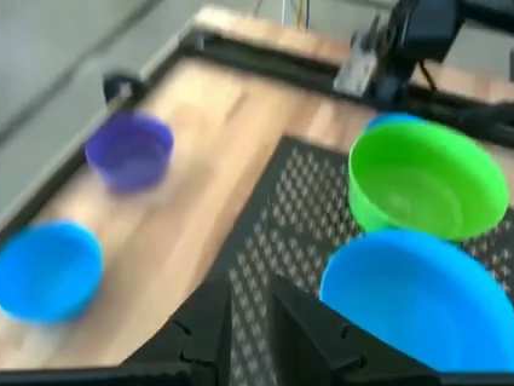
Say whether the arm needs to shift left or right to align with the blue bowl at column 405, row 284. right
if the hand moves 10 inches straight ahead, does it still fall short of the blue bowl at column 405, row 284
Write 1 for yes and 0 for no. 0
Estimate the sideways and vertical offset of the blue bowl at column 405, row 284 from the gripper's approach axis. right: 4.9 inches, down: 3.3 inches
